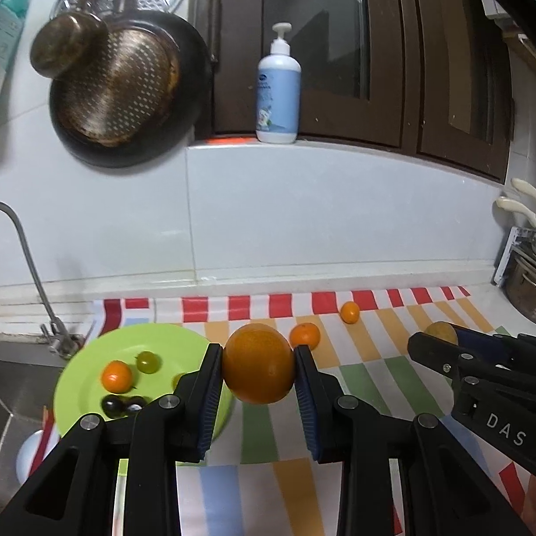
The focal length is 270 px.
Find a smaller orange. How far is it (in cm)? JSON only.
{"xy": [305, 333], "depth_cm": 34.1}
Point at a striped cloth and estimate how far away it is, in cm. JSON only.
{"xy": [259, 497], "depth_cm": 18.8}
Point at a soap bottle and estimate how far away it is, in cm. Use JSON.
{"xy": [279, 71], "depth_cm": 27.4}
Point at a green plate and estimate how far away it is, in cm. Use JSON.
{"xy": [181, 348], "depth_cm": 33.5}
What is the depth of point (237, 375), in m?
0.102
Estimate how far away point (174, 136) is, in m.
0.288
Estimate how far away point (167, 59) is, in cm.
21.1
